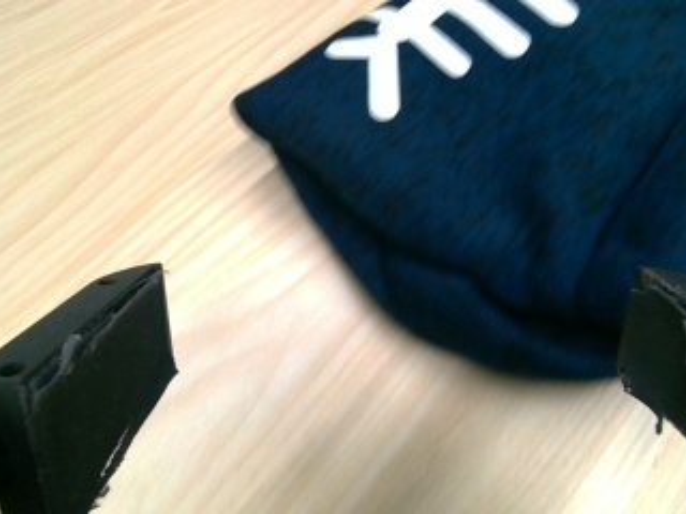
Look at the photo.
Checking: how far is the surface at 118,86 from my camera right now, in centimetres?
22.9 cm
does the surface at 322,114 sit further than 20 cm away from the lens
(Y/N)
N
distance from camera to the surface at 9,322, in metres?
0.166 m
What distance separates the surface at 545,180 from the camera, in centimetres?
13.9 cm
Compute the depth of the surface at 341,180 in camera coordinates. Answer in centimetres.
15.2 cm
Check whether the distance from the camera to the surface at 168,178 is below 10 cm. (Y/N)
N
